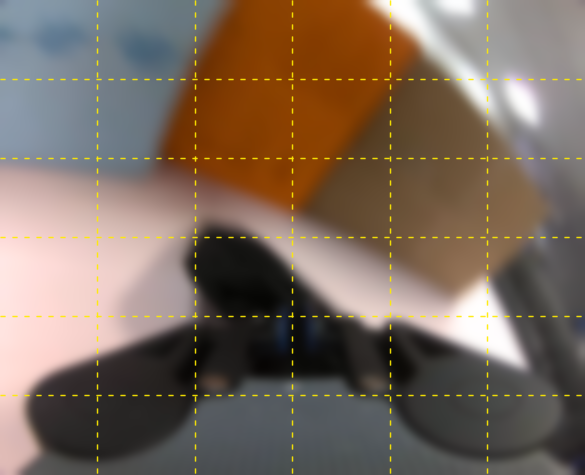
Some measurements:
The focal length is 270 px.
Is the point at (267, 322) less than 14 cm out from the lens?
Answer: Yes
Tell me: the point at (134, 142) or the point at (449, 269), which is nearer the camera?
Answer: The point at (134, 142)
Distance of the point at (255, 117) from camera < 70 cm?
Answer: Yes
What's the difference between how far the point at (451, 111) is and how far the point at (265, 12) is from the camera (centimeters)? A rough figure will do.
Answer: 7 cm
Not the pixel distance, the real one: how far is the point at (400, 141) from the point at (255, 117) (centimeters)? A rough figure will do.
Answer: 18 cm
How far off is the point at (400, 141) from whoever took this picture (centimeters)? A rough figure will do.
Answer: 31 cm
